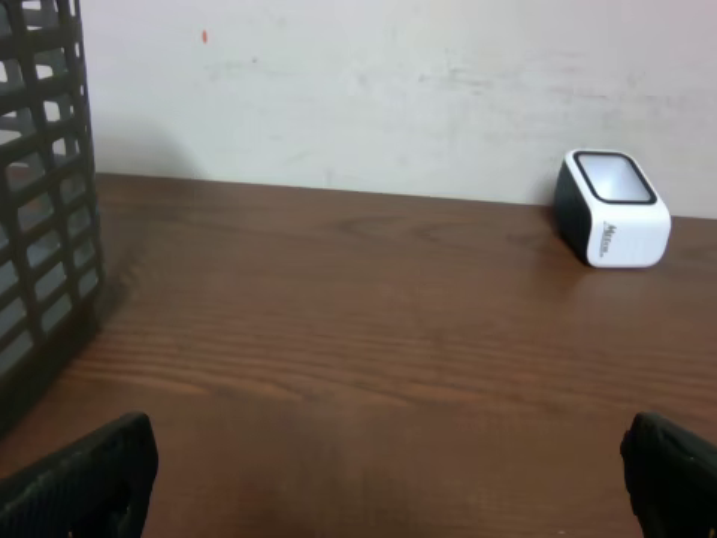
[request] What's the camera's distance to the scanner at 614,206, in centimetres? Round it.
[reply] 45
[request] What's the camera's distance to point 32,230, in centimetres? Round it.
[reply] 27
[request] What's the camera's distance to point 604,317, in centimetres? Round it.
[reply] 41
